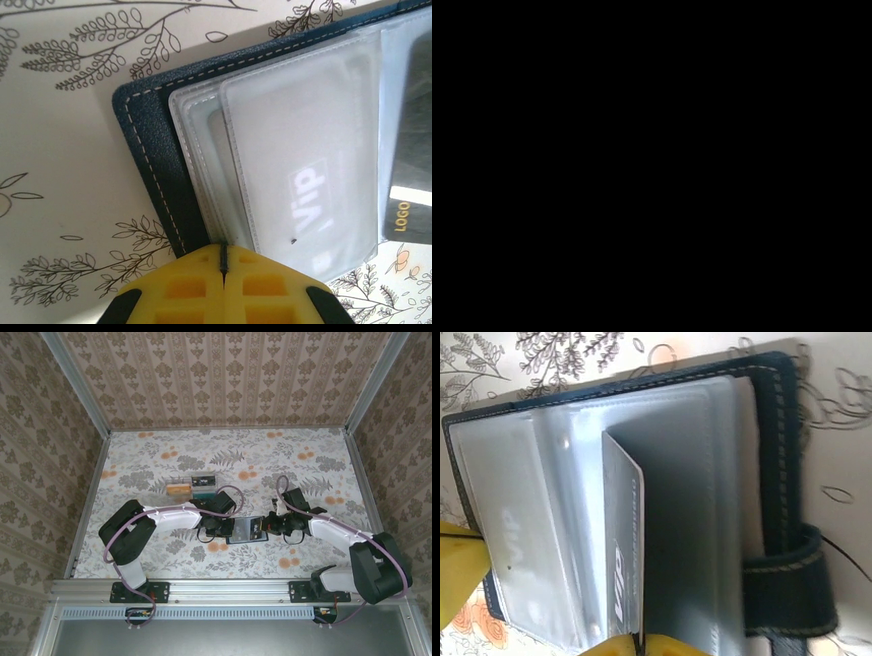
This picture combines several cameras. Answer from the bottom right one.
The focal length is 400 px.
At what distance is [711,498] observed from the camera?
10.2cm

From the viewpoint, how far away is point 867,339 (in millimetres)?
85

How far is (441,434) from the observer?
0.196 metres

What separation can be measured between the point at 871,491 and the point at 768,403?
0.100 feet

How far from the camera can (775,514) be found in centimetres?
10.1

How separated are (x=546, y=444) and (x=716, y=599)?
0.077 metres

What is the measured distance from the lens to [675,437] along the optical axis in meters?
0.105

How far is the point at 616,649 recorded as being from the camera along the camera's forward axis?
3.22 inches

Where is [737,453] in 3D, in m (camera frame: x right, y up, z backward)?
(0.020, 0.010, -0.097)

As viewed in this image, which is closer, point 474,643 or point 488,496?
point 488,496

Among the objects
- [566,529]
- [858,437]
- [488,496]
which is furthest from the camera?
[488,496]

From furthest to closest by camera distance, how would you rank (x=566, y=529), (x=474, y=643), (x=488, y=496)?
(x=474, y=643), (x=488, y=496), (x=566, y=529)

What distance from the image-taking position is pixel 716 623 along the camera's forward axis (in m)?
0.108

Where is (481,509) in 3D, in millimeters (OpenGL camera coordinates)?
(-77, -7, -171)

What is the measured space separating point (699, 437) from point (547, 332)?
0.074m

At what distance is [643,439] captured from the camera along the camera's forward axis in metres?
0.111

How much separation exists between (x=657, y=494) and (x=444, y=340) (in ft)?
0.445

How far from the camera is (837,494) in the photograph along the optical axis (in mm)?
94

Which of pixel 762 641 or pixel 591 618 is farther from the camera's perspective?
pixel 591 618

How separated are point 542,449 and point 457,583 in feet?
0.243

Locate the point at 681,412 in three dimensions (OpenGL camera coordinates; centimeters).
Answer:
(0.6, 2.1, -10.3)

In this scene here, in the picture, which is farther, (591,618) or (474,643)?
(474,643)

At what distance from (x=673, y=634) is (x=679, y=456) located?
0.173ft
